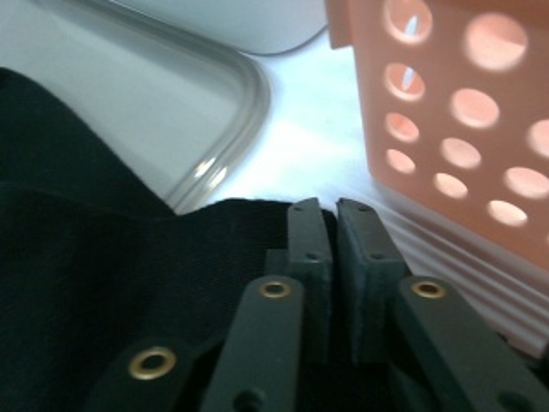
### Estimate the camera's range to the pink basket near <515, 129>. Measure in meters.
0.066 m

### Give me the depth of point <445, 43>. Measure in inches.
2.4 in

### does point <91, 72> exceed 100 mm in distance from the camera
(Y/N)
Y

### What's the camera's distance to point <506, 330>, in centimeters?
9.8 cm

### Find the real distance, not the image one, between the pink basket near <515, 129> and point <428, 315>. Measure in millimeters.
38 mm

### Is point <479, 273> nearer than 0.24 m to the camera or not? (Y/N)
Y

